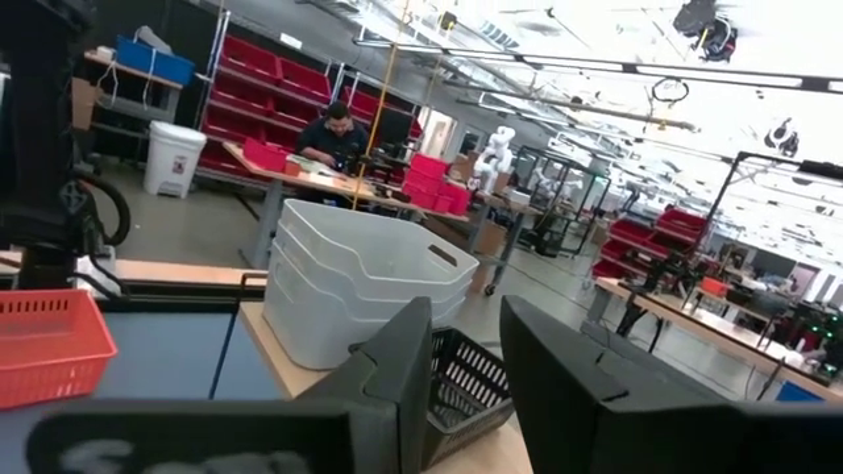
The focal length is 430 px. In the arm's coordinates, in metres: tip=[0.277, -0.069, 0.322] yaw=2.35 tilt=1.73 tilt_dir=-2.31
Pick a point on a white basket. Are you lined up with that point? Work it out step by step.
White basket: pixel (402, 263)
Spot straight below the gripper: below the picture
Offset right in the picture ≈ -0.006 m
Offset up in the picture ≈ 0.425 m
Picture right, in the arm's axes = (cos(yaw), sin(yaw)) = (cos(2.35), sin(2.35)) = (-0.703, 0.711)
Picture up, in the arm's axes = (-sin(yaw), cos(yaw)) = (-0.711, -0.703)
Move = offset right × picture right + offset up × picture up = -0.006 × (-0.703, 0.711) + 0.425 × (-0.711, -0.703) = (-0.298, -0.303) m
Goal = tip + move = (0.277, -0.069) + (-0.298, -0.303) = (-0.021, -0.372) m
Distance to move = √((-0.298)² + (-0.303)²) = 0.425 m
Lined up (within 0.02 m)? 0.425 ≥ 0.02, so no
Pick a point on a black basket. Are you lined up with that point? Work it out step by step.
Black basket: pixel (469, 402)
Spot straight below the gripper: below the picture
Offset right in the picture ≈ 0.098 m
Offset up in the picture ≈ 0.284 m
Picture right, in the arm's axes = (cos(yaw), sin(yaw)) = (cos(2.35), sin(2.35)) = (-0.703, 0.711)
Picture up, in the arm's axes = (-sin(yaw), cos(yaw)) = (-0.711, -0.703)
Move = offset right × picture right + offset up × picture up = 0.098 × (-0.703, 0.711) + 0.284 × (-0.711, -0.703) = (-0.271, -0.130) m
Goal = tip + move = (0.277, -0.069) + (-0.271, -0.130) = (0.006, -0.199) m
Distance to move = √((-0.271)² + (-0.130)²) = 0.301 m
Lined up (within 0.02 m)? 0.301 ≥ 0.02, so no
